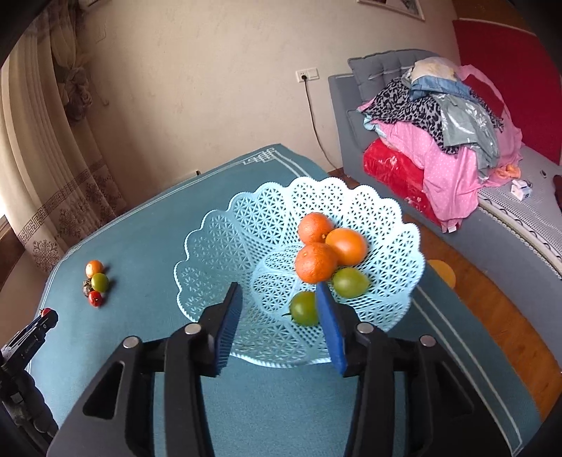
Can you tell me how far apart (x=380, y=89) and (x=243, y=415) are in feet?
5.825

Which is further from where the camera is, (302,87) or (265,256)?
(302,87)

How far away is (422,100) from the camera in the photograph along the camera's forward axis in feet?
2.662

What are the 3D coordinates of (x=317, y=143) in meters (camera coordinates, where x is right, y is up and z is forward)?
(0.301, 0.698, 1.574)

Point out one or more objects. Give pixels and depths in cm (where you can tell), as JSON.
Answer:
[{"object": "grey sofa", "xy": [527, 239]}, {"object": "light blue lattice basket", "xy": [225, 243], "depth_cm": 23.4}]

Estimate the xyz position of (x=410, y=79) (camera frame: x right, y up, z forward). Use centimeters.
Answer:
(79.2, 92.6, 87.6)

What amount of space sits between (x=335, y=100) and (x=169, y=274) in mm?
1631

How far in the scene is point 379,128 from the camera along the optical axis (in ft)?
3.905

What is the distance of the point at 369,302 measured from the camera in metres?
0.160

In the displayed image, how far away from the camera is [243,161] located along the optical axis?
513mm

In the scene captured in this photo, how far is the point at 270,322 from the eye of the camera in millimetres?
176

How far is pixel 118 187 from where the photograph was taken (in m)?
1.199

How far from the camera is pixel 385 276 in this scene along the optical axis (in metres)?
0.169

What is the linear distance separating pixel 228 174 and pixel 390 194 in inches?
47.31

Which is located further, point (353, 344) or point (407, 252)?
point (407, 252)

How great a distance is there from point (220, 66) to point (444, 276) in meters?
1.689

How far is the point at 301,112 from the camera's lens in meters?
1.401
